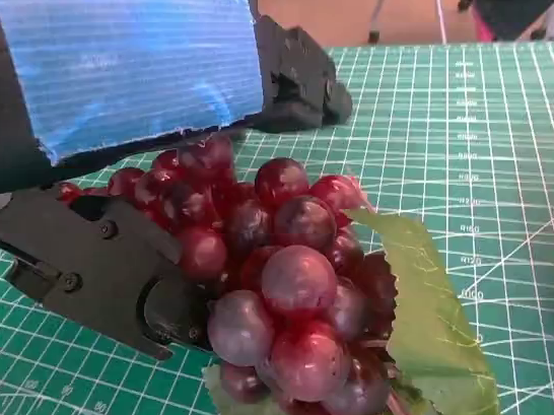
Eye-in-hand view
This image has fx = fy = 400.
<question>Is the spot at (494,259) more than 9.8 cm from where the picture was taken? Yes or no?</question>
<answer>Yes</answer>
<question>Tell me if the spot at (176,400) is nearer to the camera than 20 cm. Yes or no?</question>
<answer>Yes</answer>
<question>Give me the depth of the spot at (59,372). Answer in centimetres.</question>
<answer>13.8</answer>
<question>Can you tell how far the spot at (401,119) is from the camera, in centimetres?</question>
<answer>21.5</answer>
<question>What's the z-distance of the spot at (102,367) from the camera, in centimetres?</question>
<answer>13.7</answer>
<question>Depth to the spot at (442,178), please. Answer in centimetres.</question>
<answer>17.9</answer>
